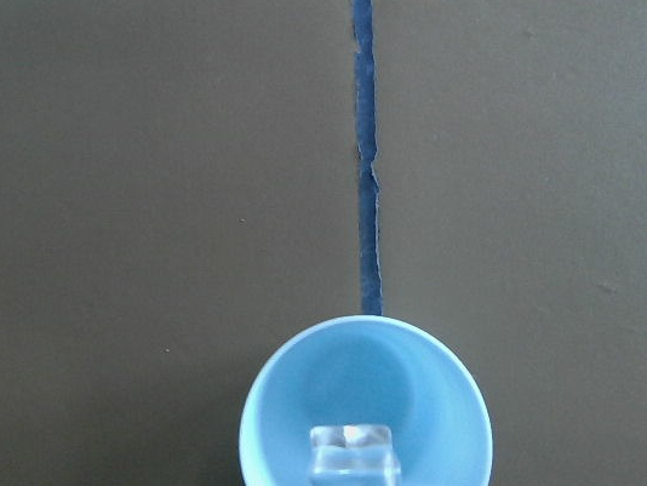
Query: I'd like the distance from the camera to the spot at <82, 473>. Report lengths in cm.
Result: 25.6 centimeters
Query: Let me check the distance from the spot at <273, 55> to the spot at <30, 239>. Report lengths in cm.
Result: 14.7 centimeters
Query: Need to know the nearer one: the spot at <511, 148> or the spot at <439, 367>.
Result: the spot at <439, 367>
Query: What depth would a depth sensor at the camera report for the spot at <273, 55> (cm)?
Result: 27.0 centimeters
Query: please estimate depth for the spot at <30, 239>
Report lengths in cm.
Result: 26.5 centimeters
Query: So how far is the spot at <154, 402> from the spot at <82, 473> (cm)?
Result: 4.5 centimeters
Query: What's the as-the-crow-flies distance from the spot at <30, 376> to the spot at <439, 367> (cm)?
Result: 18.8 centimeters
